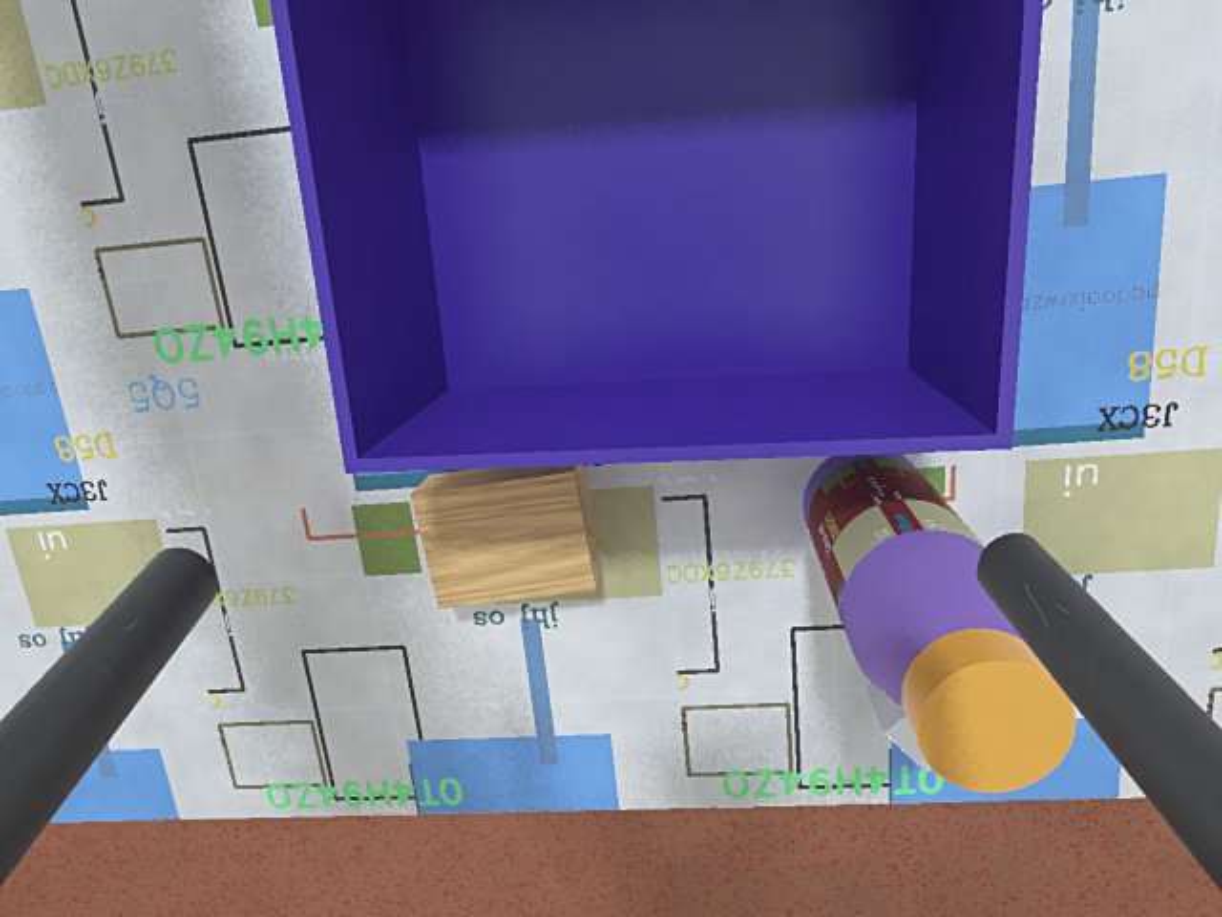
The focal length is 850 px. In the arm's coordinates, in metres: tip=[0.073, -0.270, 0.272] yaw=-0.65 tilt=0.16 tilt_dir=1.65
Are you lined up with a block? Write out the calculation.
Block: at (506, 533)
Spot straight below the gripper: (654, 348)
Gap right in the picture ≈ -0.049 m
Gap up in the picture ≈ -0.060 m
Picture right, in the arm's axes = (cos(yaw), sin(yaw)) = (cos(-0.65), sin(-0.65)) = (0.796, -0.605)
Picture up, in the arm's axes = (-sin(yaw), cos(yaw)) = (0.605, 0.796)
Move = gap right × picture right + gap up × picture up = -0.049 × (0.796, -0.605) + (-0.060) × (0.605, 0.796) = (-0.075, -0.018) m
Goal = tip + move = (0.073, -0.270) + (-0.075, -0.018) = (-0.002, -0.288) m
Length of the move = √((-0.075)² + (-0.018)²) = 0.077 m
Lined up (within 0.02 m)? 0.077 ≥ 0.02, so no
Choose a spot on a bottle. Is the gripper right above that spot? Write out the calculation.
Bottle: at (932, 625)
Spot straight below the gripper: (654, 348)
Gap right in the picture ≈ 0.064 m
Gap up in the picture ≈ -0.042 m
Picture right, in the arm's axes = (cos(yaw), sin(yaw)) = (cos(-0.65), sin(-0.65)) = (0.796, -0.605)
Picture up, in the arm's axes = (-sin(yaw), cos(yaw)) = (0.605, 0.796)
Move = gap right × picture right + gap up × picture up = 0.064 × (0.796, -0.605) + (-0.042) × (0.605, 0.796) = (0.026, -0.072) m
Goal = tip + move = (0.073, -0.270) + (0.026, -0.072) = (0.099, -0.342) m
Length of the move = √(0.026² + (-0.072)²) = 0.077 m
Lined up (within 0.02 m)? 0.077 ≥ 0.02, so no
